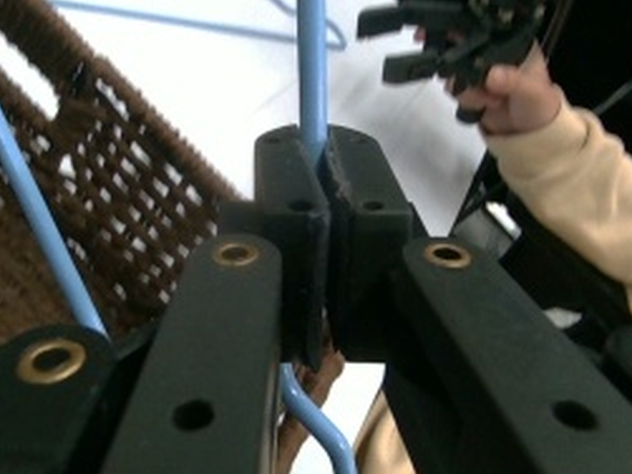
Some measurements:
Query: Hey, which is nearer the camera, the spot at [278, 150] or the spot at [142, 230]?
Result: The spot at [278, 150].
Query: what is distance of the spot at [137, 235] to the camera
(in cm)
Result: 24.2 cm.
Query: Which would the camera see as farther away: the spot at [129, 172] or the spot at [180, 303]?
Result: The spot at [129, 172].
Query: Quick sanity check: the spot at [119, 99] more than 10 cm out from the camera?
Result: Yes.
